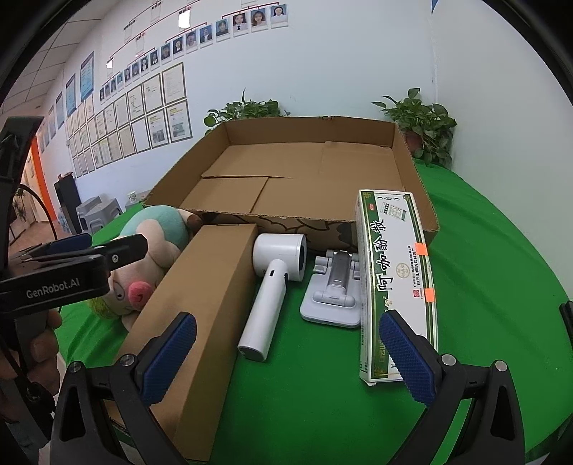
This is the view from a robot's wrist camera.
The surface at (x=196, y=106) is how far from the camera? Measure in cm. Number only.
132.8
Which object, the surface at (x=347, y=308) or the surface at (x=263, y=362), has more distance to the camera?
surface at (x=347, y=308)
What is the depth value of the surface at (x=128, y=287)? Measure in cm. Number only.
20.3
For my depth test, please say which of the surface at (x=348, y=90) and the surface at (x=265, y=386) is the farther object.
surface at (x=348, y=90)
Determine the distance from the surface at (x=348, y=90) to the surface at (x=263, y=362). Measure in cm. Number only.
141.6
What's the camera's distance to the surface at (x=278, y=383)? Measure in cm. Number only.
18.0
The surface at (x=278, y=383) and the surface at (x=265, y=386): distance? Measure in cm. Number only.
1.2
